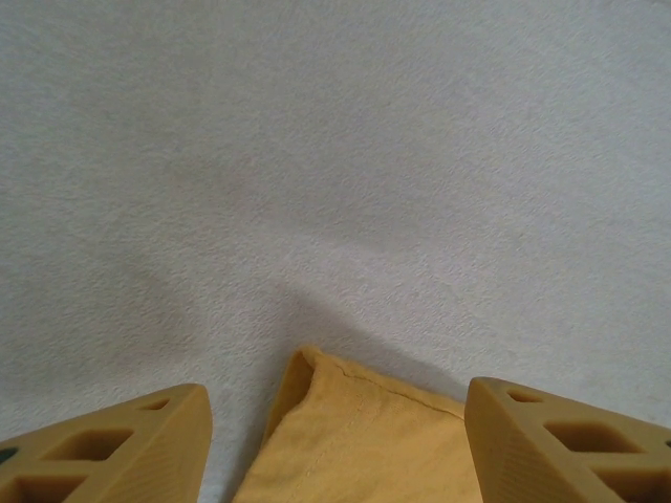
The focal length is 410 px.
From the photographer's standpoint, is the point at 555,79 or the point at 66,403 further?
the point at 555,79

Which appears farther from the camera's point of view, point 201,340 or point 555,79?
point 555,79

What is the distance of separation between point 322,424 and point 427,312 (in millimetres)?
46

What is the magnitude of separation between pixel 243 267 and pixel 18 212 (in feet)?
0.171

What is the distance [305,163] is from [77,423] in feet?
0.253

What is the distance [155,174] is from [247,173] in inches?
0.88

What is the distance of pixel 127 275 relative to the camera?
0.099m

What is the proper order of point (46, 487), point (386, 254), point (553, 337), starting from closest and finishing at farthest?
point (46, 487)
point (386, 254)
point (553, 337)

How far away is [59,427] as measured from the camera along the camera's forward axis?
0.236 feet

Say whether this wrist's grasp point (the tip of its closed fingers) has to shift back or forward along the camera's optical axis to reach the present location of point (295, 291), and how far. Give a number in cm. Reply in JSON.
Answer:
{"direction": "forward", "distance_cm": 2.0}

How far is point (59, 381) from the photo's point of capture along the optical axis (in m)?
0.097

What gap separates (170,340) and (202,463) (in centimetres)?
3.1

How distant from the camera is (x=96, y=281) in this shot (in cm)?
9.7

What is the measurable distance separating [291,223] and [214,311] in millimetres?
31

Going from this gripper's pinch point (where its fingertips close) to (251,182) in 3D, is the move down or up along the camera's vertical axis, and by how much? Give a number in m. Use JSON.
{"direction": "up", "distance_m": 0.052}

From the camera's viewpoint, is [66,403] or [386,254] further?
[386,254]

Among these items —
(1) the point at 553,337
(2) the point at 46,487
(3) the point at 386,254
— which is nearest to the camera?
(2) the point at 46,487

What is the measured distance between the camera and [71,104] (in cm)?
9.2

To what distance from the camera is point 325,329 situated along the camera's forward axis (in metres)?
0.118

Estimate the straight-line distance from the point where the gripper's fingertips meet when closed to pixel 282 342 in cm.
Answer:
2.6

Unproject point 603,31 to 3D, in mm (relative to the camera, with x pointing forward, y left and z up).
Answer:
(141, -95, 76)

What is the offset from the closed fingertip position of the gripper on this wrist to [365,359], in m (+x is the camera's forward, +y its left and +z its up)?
(0.030, -0.010, 0.001)

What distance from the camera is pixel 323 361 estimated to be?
11.3cm

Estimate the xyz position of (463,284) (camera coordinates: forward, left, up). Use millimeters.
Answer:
(133, -43, -12)

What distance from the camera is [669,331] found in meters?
0.170

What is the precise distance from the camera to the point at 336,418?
0.117 metres

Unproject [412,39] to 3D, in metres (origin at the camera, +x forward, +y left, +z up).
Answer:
(0.118, -0.024, 0.061)
